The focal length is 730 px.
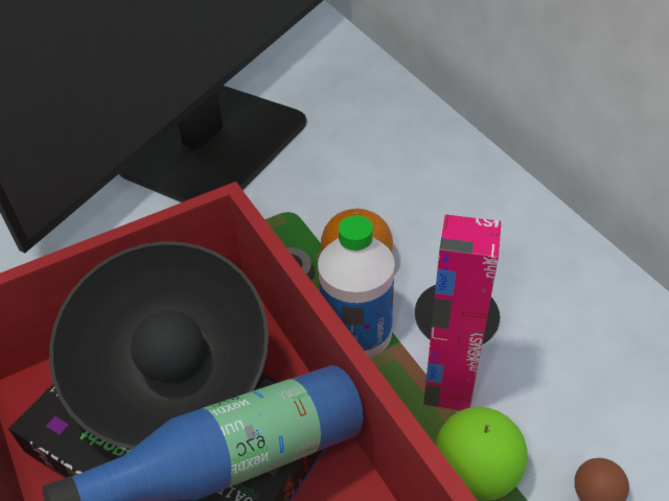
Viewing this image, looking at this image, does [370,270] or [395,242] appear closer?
[370,270]

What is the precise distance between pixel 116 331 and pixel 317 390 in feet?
0.677

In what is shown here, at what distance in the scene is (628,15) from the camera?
72.0 centimetres

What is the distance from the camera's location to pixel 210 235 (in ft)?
2.420

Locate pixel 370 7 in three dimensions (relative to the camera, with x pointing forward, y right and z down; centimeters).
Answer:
(116.8, 5.7, -38.7)

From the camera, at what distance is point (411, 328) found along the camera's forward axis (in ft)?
2.458

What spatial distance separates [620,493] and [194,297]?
0.394 m

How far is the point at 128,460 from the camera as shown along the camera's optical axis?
49.6 cm

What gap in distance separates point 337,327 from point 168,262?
0.548 ft

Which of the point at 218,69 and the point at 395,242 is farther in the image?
the point at 218,69

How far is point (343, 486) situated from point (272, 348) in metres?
0.163

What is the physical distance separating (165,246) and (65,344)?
116 millimetres

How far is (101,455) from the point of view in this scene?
1.998 feet

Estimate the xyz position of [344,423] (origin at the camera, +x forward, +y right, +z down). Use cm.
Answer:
(56.6, 0.8, 13.3)

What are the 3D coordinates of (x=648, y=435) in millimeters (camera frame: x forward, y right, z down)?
(657, 281, 166)

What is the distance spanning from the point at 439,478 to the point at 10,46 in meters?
0.501

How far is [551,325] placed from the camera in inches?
29.37

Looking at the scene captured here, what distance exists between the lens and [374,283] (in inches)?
25.48

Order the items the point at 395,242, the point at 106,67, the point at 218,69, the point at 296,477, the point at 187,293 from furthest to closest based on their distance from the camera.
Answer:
1. the point at 218,69
2. the point at 395,242
3. the point at 106,67
4. the point at 187,293
5. the point at 296,477

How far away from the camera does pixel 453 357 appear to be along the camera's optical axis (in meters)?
0.621

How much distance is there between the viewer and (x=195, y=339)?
0.613 metres

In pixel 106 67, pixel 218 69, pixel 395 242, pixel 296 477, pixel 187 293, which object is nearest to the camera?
pixel 296 477
